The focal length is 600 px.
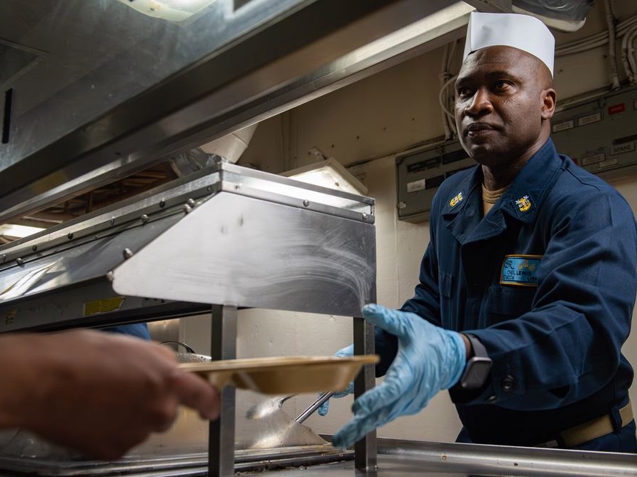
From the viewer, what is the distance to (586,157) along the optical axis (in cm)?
276

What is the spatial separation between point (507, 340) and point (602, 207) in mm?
506

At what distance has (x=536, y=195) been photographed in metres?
1.54

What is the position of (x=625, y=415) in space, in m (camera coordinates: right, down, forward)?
(0.78, 0.45, 1.53)

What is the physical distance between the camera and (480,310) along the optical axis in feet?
5.26

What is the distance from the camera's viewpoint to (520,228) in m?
1.55

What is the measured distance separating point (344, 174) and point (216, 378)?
2.79 metres

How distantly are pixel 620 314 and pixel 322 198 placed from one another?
65 centimetres

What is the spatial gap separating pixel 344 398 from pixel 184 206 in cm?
277

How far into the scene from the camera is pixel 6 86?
5.83 ft

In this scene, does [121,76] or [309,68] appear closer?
[309,68]

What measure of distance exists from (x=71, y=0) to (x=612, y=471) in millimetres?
1696

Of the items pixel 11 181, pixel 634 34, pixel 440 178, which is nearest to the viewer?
pixel 11 181

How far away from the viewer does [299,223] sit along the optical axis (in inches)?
46.2

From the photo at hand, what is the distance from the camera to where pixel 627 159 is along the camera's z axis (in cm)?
264

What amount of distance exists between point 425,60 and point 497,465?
8.90ft

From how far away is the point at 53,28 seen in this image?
1588 millimetres

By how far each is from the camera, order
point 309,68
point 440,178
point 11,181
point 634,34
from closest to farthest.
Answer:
point 309,68 < point 11,181 < point 634,34 < point 440,178

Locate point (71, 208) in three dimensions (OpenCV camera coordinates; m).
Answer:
(-2.16, -0.26, 5.15)

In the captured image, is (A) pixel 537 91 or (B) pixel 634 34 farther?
(B) pixel 634 34

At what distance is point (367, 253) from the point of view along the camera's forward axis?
132cm

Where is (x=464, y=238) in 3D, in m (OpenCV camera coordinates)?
(0.41, 0.00, 1.70)

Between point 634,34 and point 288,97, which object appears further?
point 634,34
